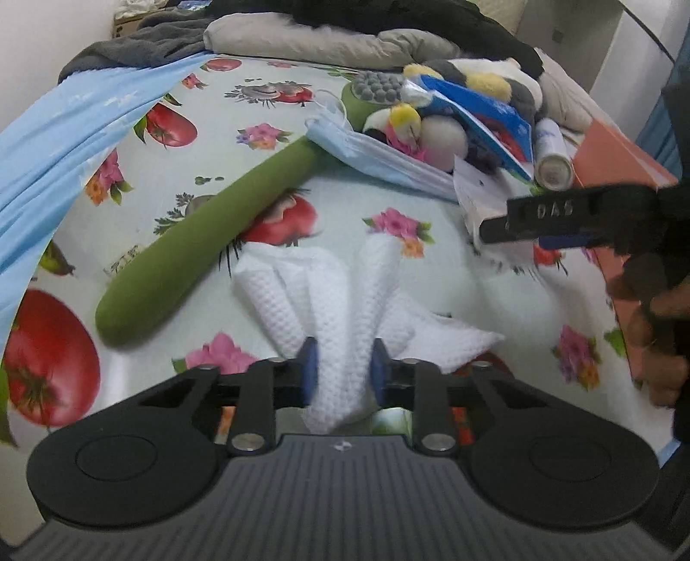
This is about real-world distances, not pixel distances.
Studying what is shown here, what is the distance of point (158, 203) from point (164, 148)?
7.5 cm

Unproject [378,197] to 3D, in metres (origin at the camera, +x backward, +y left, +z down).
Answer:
(-0.277, -0.030, -0.064)

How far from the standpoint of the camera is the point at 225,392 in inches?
3.43

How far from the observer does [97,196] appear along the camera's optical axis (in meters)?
0.17

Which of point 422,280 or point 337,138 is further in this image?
point 337,138

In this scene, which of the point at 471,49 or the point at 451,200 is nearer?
the point at 451,200

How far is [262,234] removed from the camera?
22.3 centimetres

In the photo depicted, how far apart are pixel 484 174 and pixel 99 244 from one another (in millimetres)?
336

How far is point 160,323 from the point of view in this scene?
0.17 metres

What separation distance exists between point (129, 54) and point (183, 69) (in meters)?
0.21

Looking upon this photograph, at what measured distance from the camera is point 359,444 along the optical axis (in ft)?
0.20

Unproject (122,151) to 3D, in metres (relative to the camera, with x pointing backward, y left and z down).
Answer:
(-0.204, 0.180, -0.097)

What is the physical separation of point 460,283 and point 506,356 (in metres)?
0.06

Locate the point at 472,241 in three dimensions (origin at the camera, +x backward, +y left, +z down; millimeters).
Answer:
(-262, -110, -25)

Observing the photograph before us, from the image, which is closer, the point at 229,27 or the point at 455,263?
the point at 455,263

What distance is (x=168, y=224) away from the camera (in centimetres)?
21.3

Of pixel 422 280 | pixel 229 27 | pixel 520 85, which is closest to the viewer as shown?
pixel 422 280

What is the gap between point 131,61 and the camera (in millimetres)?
445

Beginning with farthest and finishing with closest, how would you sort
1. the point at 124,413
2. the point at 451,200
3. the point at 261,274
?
1. the point at 451,200
2. the point at 261,274
3. the point at 124,413

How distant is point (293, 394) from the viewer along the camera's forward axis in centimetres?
9.5

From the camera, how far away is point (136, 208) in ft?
0.67

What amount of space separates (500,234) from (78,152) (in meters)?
0.41

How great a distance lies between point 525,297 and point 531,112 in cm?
29.4
